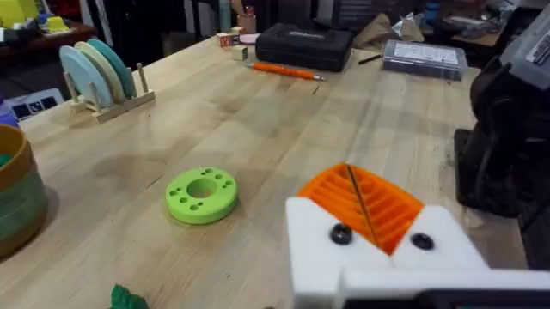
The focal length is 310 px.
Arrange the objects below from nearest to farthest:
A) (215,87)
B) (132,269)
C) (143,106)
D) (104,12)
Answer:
1. (132,269)
2. (143,106)
3. (215,87)
4. (104,12)

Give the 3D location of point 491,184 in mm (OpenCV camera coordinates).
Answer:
(292, 36, 417)

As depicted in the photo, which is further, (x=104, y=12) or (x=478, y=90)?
(x=104, y=12)

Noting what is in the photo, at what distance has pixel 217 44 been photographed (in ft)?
3.100

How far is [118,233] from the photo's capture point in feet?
1.170

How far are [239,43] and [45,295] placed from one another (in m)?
0.821

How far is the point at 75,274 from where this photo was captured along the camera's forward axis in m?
0.314

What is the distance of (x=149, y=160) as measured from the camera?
0.470 m

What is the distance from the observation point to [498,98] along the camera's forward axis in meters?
0.360

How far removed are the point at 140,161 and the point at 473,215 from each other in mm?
460

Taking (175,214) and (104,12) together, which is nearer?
(175,214)

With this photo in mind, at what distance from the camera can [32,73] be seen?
1422 mm

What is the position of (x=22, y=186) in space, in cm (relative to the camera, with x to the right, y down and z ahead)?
(-25.1, 2.9, 31.4)

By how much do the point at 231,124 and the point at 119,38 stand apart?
2.387 metres

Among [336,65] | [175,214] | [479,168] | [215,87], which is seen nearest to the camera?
[175,214]

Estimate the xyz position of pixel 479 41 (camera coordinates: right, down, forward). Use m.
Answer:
(0.831, -0.468, 1.259)

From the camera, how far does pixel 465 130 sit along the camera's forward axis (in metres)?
0.536

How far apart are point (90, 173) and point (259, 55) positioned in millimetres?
533

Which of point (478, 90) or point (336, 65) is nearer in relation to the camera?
point (478, 90)

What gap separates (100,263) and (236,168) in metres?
0.205

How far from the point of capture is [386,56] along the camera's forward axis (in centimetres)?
79.2

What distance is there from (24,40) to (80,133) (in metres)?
1.071

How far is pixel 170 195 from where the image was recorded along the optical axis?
15.11 inches
